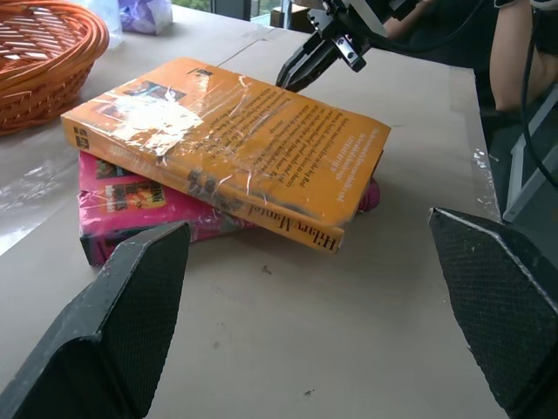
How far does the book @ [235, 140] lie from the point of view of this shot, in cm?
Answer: 25.3 centimeters
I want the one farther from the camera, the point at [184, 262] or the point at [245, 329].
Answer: The point at [245, 329]
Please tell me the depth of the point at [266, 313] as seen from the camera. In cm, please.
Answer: 20.0 centimeters
